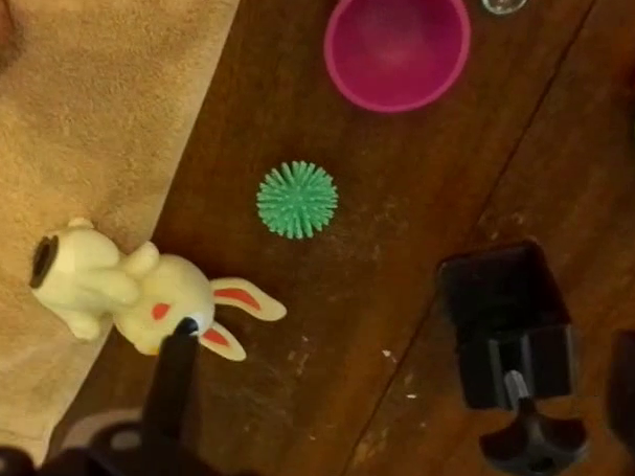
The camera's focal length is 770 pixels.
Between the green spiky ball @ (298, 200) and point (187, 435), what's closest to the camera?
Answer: Should be point (187, 435).
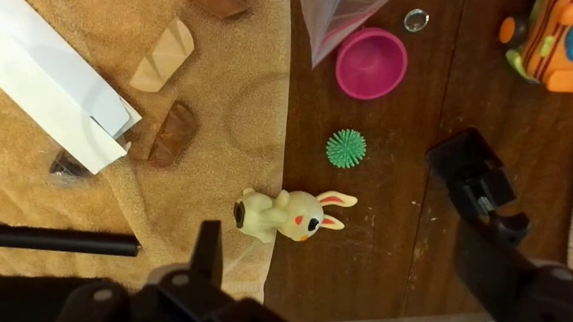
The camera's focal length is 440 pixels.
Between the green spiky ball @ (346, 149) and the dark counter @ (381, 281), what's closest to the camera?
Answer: Should be the green spiky ball.
